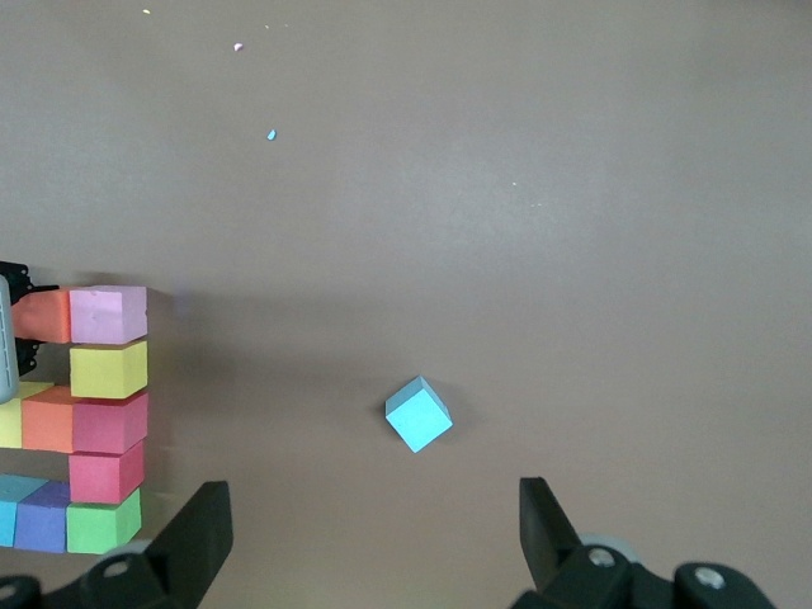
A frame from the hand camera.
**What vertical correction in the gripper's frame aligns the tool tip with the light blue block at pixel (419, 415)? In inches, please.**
down: 4.7

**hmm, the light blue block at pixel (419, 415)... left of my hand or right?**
right

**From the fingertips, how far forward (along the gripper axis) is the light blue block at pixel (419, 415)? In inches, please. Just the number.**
16.3

